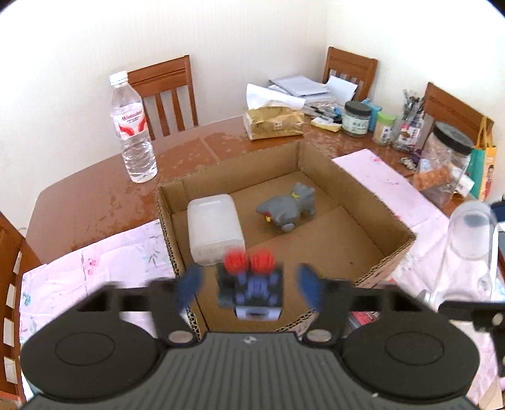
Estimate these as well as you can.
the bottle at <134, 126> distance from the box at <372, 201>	395 millimetres
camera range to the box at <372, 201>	273 millimetres
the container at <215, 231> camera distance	265 millimetres
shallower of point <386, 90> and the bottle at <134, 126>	the bottle at <134, 126>
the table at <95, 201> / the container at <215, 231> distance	310 millimetres
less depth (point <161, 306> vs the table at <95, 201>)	point <161, 306>
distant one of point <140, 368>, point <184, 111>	point <184, 111>
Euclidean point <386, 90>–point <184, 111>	1100 millimetres
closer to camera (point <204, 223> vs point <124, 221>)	point <204, 223>
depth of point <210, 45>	963 millimetres
